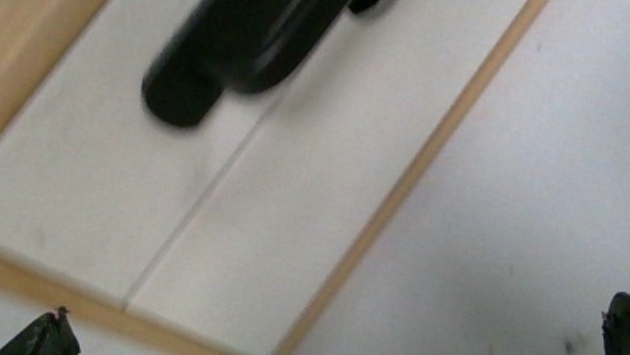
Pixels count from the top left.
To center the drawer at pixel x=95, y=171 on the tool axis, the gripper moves 0.06 m left and 0.04 m down.
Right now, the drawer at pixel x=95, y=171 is 0.12 m from the gripper tips.
